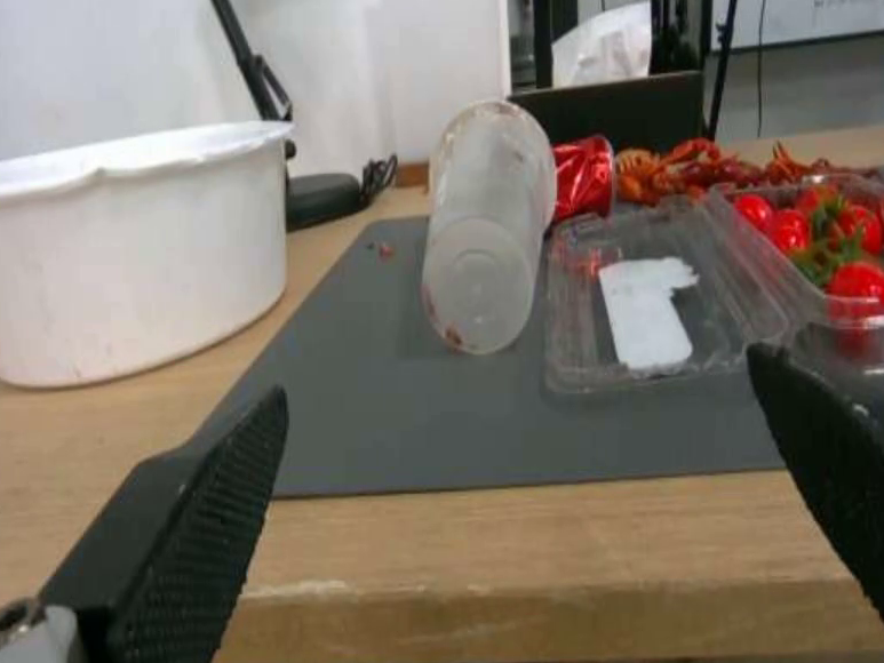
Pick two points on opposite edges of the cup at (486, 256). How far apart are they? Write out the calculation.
Physical size ≈ 14.3 cm
Edges: (480, 354), (498, 102)
Size in pixels = √((498 - 480)² + (354 - 102)²) = 253 px
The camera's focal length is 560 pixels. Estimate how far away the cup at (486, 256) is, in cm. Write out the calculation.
Distance from the camera = focal length · physical size / size in pixels = 560 · 14.3 / 253 = 31.7 cm
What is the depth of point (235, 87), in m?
0.784
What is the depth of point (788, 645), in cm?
16.5
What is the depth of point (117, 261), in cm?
30.6
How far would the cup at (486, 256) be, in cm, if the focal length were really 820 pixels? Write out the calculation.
Distance from the camera = focal length · physical size / size in pixels = 820 · 14.3 / 253 = 46.3 cm
